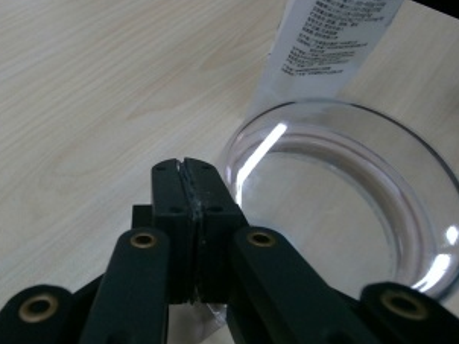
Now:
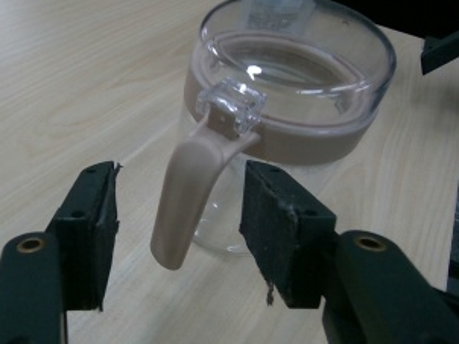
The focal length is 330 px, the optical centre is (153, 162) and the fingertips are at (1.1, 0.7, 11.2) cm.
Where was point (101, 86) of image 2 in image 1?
[115, 117]
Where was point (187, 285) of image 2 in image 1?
out of view
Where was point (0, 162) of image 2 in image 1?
[4, 225]
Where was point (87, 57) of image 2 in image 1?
[102, 73]
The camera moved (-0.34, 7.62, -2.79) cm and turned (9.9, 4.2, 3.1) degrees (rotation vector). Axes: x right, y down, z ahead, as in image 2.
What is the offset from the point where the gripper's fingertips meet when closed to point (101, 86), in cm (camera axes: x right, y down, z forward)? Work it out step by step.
In image 1: (115, 117)
Lens distortion: small
With the camera's turn undone = (115, 117) rotated by (-9.9, -4.2, -3.1) degrees = (90, 177)
Parallax in y = 177 - 86 = 91 px
Pixels from centre = 177 - 162 = 15 px
Depth = (focal length * move down - pixels from centre * move ahead) / parallax = (330 * 7.62 - 15 * (-2.79)) / 91 = (2514.6 - (-41.85)) / 91 = 2556.45 / 91 = 28.1 cm
Right of the camera = (x - centre x) * depth / focal length = (101 - 153) * 28.1 / 330 = -4.4 cm
Down from the camera = (y - centre y) * depth / focal length = (86 - 162) * 28.1 / 330 = -6.5 cm
From the fingertips = (right, down, depth) - fingertips = (-4.4, -6.5, 28.1) - (1.1, 0.7, 11.2) = (-5.5, -7.2, 16.9) cm
Between the fingers? no
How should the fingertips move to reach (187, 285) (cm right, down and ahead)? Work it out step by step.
In image 1: out of view, so can't triangulate
Depth ~ 16.5 cm
Right of the camera = (x - centre x) * depth / focal length = (187 - 153) * 16.5 / 330 = 1.7 cm
Down from the camera = (y - centre y) * depth / focal length = (285 - 162) * 16.5 / 330 = 6.2 cm
From the fingertips = (right, down, depth) - fingertips = (1.7, 6.2, 16.5) - (1.1, 0.7, 11.2) = (0.6, 5.5, 5.3) cm
Between the fingers? no
